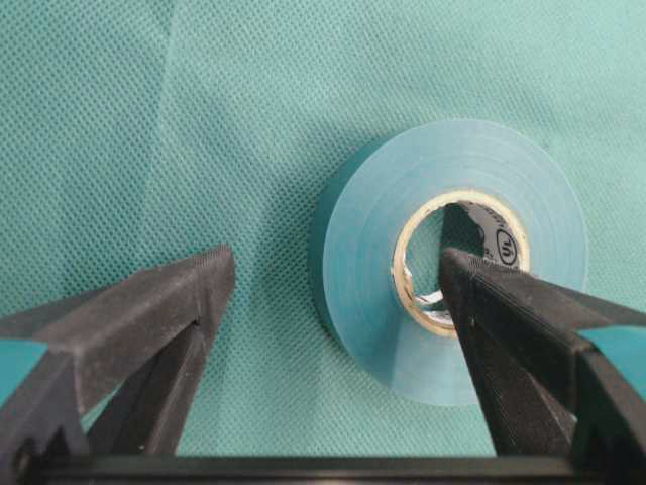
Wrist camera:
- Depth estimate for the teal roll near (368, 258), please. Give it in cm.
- Somewhere near 14.9 cm.
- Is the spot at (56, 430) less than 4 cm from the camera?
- No
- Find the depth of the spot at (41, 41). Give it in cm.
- 14.4 cm, roughly.
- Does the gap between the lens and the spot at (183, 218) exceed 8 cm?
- Yes
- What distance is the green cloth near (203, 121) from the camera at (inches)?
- Roughly 6.1 in.
